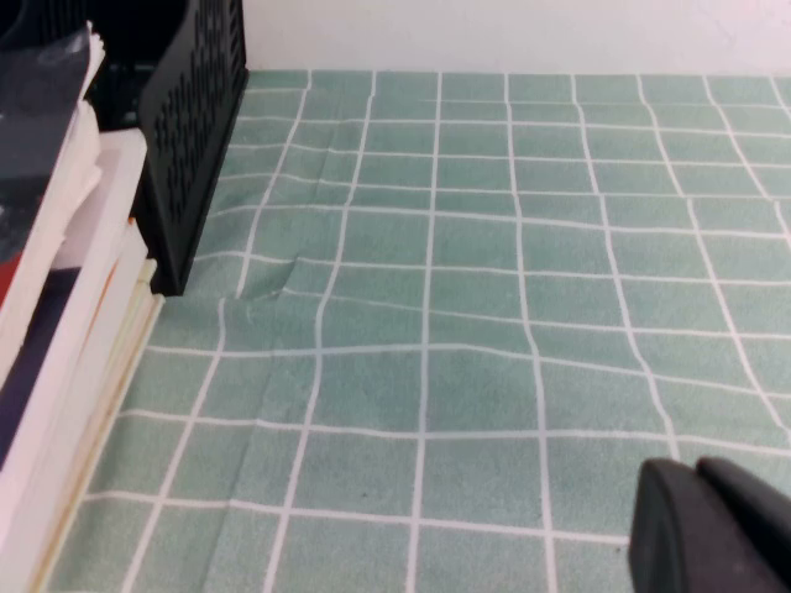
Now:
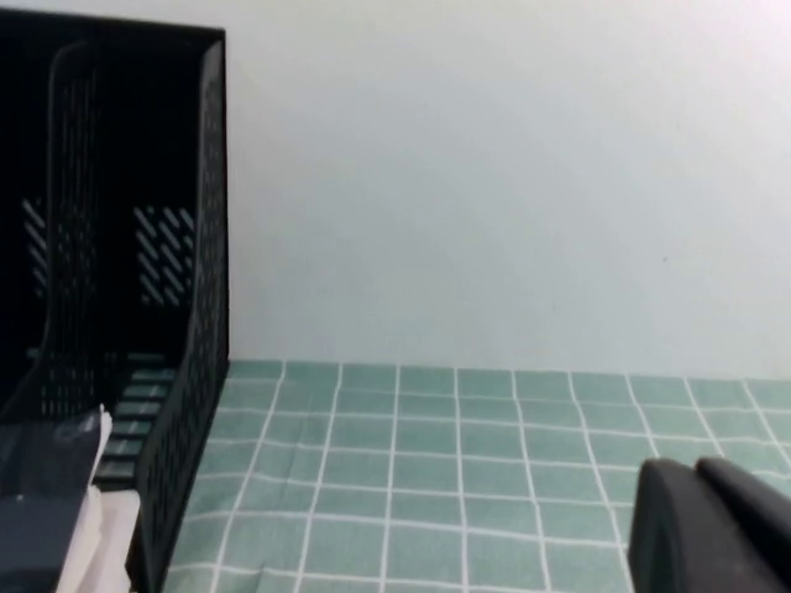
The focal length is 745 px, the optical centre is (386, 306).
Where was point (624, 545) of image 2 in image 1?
[703, 231]
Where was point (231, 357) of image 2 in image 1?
[250, 67]
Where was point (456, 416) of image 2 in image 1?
[508, 120]
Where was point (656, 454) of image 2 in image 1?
[739, 149]
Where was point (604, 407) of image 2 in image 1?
[679, 107]
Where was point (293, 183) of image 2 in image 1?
out of view
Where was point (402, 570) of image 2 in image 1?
[450, 258]
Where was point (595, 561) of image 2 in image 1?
[668, 247]
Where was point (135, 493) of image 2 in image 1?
[139, 133]
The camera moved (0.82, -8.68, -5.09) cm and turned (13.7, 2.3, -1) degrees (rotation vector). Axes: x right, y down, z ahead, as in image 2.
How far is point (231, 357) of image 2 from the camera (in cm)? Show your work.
In image 1: (250, 67)
Lens distortion: small
Without the rotation = (250, 67) rotated by (-13.7, -2.3, 1) degrees = (228, 249)
Shift in y = 249 − 357 = -108 px
Pixels from centre = 249 − 306 = -57 px
Depth = (focal length × move down − pixels from centre × move ahead) / shift = (745 × (-8.68) − (-57) × (-5.09)) / (-108) = (-6466.6 − 290.13) / (-108) = -6756.73 / (-108) = 62.6 cm
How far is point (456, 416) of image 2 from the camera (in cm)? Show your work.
In image 1: (508, 120)
Lens distortion: small
Without the rotation = (508, 120) rotated by (-13.7, -2.3, 1) degrees = (476, 304)
Shift in y = 304 − 416 = -112 px
Pixels from centre = 304 − 306 = -2 px
Depth = (focal length × move down − pixels from centre × move ahead) / shift = (745 × (-8.68) − (-2) × (-5.09)) / (-112) = (-6466.6 − 10.18) / (-112) = -6476.78 / (-112) = 57.8 cm
